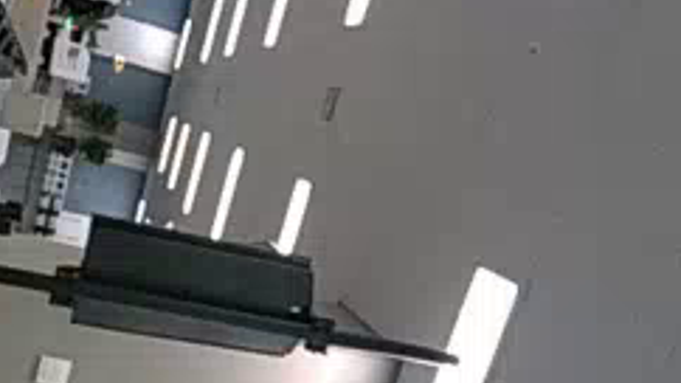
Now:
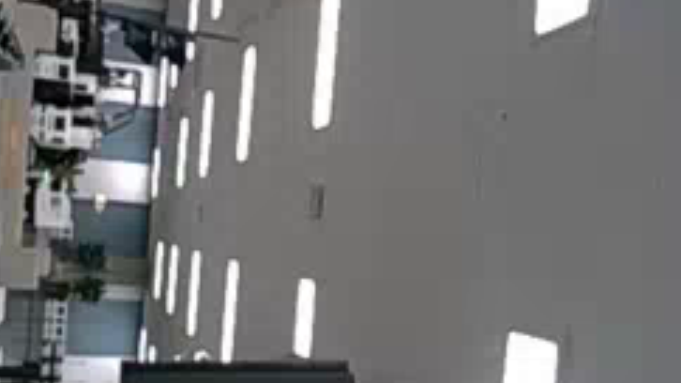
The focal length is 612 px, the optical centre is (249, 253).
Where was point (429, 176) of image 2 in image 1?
[444, 97]
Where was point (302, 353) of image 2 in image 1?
[283, 249]
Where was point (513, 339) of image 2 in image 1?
[479, 274]
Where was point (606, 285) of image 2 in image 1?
[579, 238]
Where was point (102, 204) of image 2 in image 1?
[121, 65]
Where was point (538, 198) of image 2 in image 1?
[542, 141]
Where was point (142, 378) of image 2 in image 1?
[109, 234]
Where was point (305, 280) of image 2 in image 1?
[302, 180]
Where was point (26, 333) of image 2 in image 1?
[26, 181]
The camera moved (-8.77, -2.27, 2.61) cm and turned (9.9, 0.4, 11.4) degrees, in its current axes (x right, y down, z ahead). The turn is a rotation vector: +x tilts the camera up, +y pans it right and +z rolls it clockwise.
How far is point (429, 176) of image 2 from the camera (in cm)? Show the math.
Same point in image 1: (444, 97)
Lens distortion: small
With the camera's turn undone = (444, 97) rotated by (-9.9, -0.4, -11.4) degrees = (410, 172)
Disparity in x = 410 − 429 = -19 px
Pixels from centre = 410 − 249 = 161 px
Depth = (focal length × move right − pixels from centre × move ahead) ÷ disparity = (612 × (-8.77) − 161 × 2.61) ÷ (-19) = (-5367.24 − 420.21) ÷ (-19) = -5787.45 ÷ (-19) = 304.6 cm
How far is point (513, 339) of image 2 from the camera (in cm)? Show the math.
Same point in image 1: (479, 274)
Lens distortion: small
With the camera's turn undone = (479, 274) rotated by (-9.9, -0.4, -11.4) degrees = (488, 334)
Disparity in x = 488 − 513 = -25 px
Pixels from centre = 488 − 249 = 239 px
Depth = (focal length × move right − pixels from centre × move ahead) ÷ disparity = (612 × (-8.77) − 239 × 2.61) ÷ (-25) = (-5367.24 − 623.79) ÷ (-25) = -5991.03 ÷ (-25) = 239.6 cm
